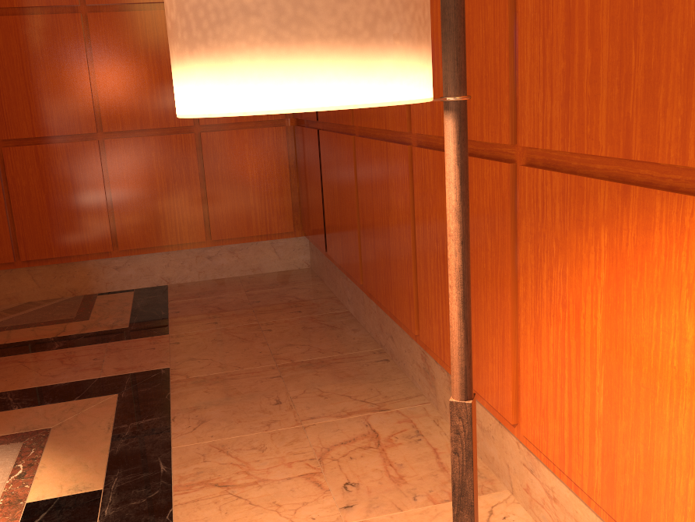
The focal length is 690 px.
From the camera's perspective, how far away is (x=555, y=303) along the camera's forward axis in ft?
5.55

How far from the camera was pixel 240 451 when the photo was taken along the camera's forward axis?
8.30ft

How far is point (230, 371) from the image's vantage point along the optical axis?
3.27 meters

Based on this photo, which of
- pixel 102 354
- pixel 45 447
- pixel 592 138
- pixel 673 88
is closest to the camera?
pixel 673 88

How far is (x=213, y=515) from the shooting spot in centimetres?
215

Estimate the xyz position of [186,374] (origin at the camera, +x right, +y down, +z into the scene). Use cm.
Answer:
(-76, 54, 326)

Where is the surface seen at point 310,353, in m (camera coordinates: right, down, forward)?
(-0.18, 0.46, 3.43)

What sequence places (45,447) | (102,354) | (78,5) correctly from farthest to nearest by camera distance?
(78,5) > (102,354) > (45,447)

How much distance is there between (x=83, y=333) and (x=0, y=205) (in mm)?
1175

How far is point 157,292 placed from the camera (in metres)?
4.68

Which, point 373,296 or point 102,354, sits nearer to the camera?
point 373,296

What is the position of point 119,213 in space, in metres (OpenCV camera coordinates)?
(-1.54, -0.32, 4.63)

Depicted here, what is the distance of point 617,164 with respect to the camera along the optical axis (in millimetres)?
1422

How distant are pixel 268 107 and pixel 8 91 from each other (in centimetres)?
427

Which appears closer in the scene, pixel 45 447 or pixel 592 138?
pixel 592 138

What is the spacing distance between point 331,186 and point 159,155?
4.65 ft

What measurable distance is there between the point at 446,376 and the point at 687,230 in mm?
1502

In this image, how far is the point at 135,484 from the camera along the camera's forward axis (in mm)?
2348

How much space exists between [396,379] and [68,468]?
4.50ft

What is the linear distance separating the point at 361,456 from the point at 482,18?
4.93 ft

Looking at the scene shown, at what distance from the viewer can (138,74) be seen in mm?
4465

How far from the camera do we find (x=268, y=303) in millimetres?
4292

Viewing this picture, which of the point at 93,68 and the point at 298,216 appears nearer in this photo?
the point at 93,68
